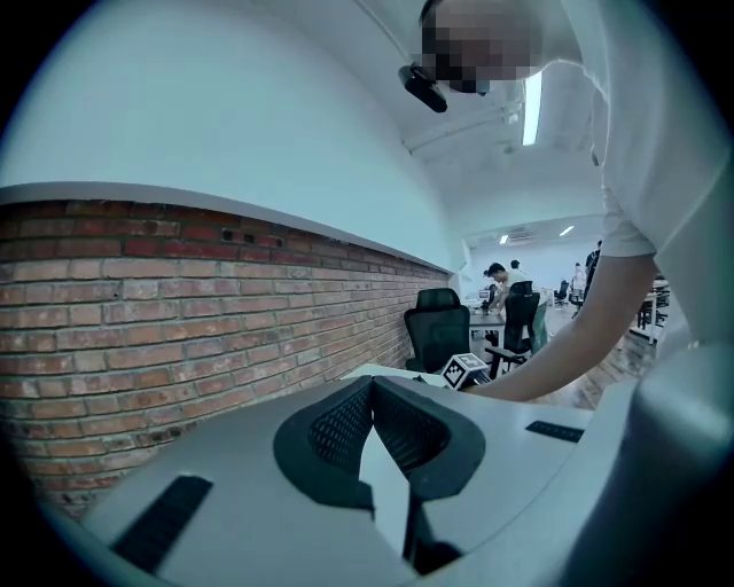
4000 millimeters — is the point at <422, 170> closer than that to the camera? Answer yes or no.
yes
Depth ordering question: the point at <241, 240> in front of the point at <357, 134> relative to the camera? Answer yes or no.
yes
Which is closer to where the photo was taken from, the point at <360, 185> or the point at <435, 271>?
the point at <360, 185>
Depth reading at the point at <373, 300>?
1063 millimeters
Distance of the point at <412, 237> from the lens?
1329 millimeters
